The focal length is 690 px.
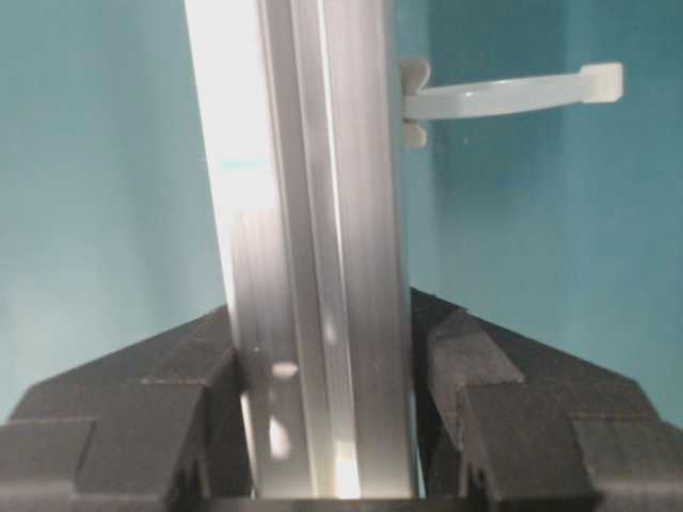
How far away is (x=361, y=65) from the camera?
0.337 feet

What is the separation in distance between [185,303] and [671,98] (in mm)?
230

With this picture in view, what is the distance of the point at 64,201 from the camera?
12.26 inches

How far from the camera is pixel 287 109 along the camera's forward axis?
10.5cm

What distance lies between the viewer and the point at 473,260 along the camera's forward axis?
1.031 feet

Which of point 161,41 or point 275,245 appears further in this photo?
point 161,41

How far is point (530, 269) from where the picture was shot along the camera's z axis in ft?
1.03

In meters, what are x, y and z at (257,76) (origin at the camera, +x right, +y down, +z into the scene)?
(-0.012, -0.028, 0.103)

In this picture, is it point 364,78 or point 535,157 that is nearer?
point 364,78

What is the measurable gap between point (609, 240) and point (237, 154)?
0.798ft

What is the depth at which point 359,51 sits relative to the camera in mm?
102

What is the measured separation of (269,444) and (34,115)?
0.23m

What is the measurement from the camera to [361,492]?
119 mm

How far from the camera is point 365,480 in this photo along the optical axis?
0.388ft

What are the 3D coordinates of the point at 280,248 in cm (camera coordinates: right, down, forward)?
(-0.9, -0.3, 10.9)

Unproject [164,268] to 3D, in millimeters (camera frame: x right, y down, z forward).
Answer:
(-80, 1, 322)

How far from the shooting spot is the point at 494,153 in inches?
11.63

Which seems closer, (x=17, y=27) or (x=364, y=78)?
(x=364, y=78)

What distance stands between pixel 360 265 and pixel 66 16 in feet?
0.76

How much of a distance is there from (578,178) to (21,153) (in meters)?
0.24

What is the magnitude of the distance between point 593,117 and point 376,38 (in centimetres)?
21.4
